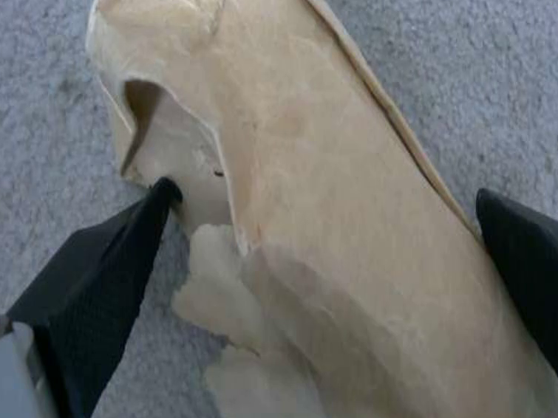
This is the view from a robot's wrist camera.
what is distance of the spot at pixel <188, 380> to the camera
Answer in mm.
Answer:
about 124 millimetres
what is distance of the spot at pixel <525, 195> to the camera
Answer in mm.
Answer:
about 135 millimetres
what is distance of the spot at pixel <28, 339> to the camera
Answer in mm.
Answer:
about 69 millimetres
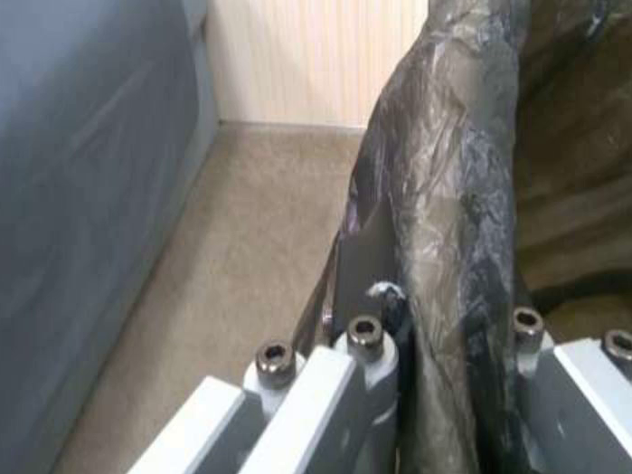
what is distance of the spot at pixel <68, 310> to the camera
Answer in mm.
Answer:
about 451 millimetres
what is distance of the spot at pixel <625, 238> to the camera
Answer in mm.
Answer:
about 210 millimetres
what is distance of the spot at pixel <98, 232> to the camera
Answer in mm.
Answer:
about 490 millimetres
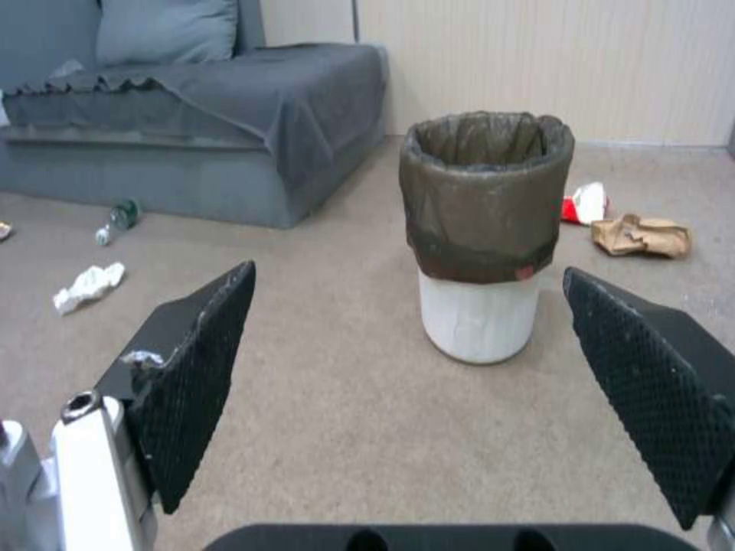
what is distance of the spot at pixel <710, 190> to the camera
Answer in mm.
Answer:
about 1009 millimetres
what is distance of the spot at pixel <264, 199> to the camera
Answer in mm.
Answer:
about 1039 millimetres
what is distance of the spot at pixel <451, 491> to the camera
Answer in mm.
Answer:
about 465 millimetres
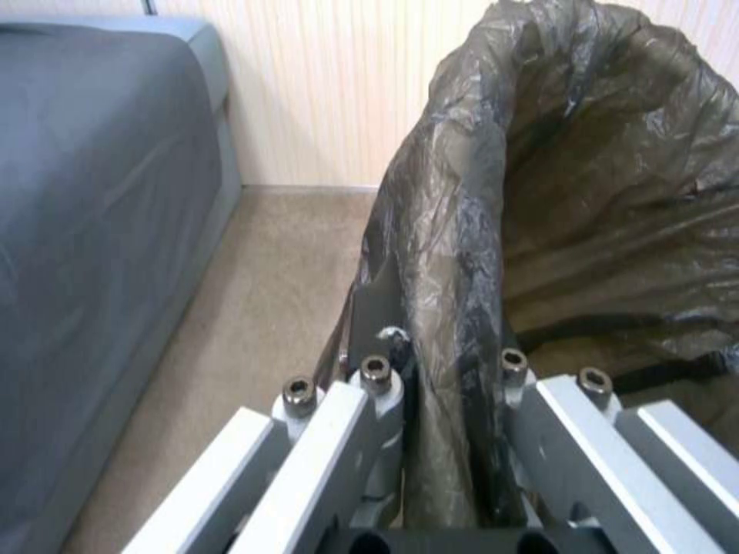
what is distance of the spot at pixel <101, 476> to the camera
Answer in mm.
Answer:
about 495 millimetres
what is distance of the spot at pixel <697, 288> to the camera
Answer in mm.
Answer:
about 203 millimetres
what is distance of the spot at pixel <681, 286> to the camera
Answer in mm.
Answer:
about 206 millimetres
